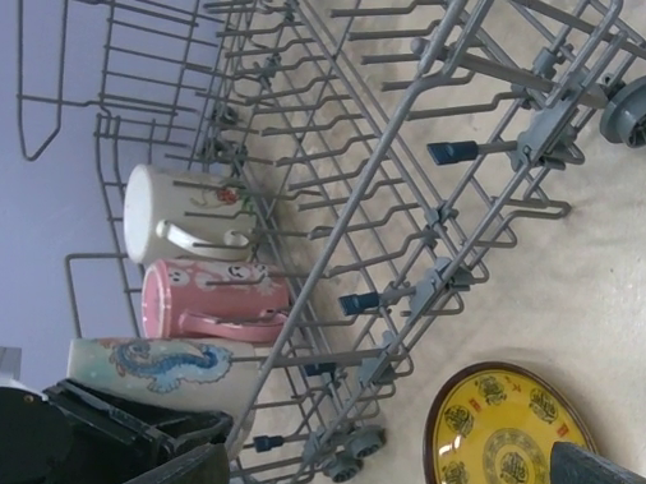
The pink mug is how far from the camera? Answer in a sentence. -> The pink mug sits 49.6 cm from the camera.
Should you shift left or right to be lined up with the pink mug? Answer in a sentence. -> In this image, the pink mug sits on the gripper's left.
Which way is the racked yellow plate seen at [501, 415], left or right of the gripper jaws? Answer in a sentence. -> Measured against the claw, the racked yellow plate lies right.
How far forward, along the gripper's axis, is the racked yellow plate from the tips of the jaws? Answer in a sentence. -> Ignoring sideways offset, the racked yellow plate is ahead of the fingertips along the gripper's axis by 14.7 cm.
